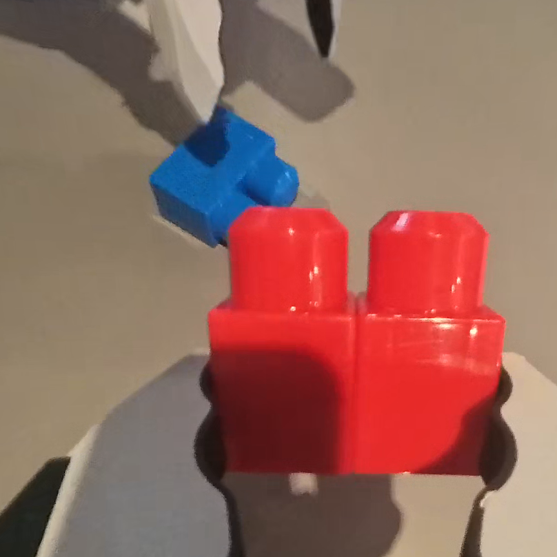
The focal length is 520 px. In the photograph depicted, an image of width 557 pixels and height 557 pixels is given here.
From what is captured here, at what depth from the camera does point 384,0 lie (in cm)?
42.5

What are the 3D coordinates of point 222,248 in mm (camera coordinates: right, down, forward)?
(-29, -13, 319)

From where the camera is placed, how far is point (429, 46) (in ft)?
1.323

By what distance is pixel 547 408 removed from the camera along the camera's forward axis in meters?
0.093

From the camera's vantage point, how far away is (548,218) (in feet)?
1.085

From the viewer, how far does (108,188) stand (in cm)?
33.9

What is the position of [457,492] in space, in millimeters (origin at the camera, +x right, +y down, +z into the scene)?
(93, 111, 244)

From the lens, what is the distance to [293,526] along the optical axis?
0.238 meters

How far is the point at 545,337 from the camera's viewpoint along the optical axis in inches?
11.33

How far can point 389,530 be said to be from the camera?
0.235 meters

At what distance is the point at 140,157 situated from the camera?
35.1 cm
